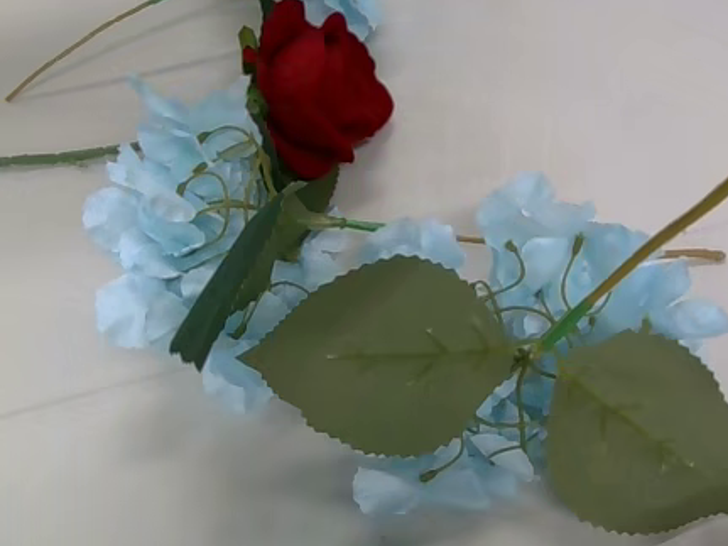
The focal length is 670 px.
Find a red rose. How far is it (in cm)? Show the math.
Position in the image: (316, 98)
Endpoints: (277, 6), (350, 160)
Size in pixels = sqrt((350 - 277)^2 + (160 - 6)^2) = 170 px
Actual size: about 9.0 cm
Distance = focal length * actual size / size in pixels = 670 * 9.0 / 170 = 35.5 cm
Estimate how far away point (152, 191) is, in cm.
29.7
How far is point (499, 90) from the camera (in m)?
0.415
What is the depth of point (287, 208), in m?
0.301
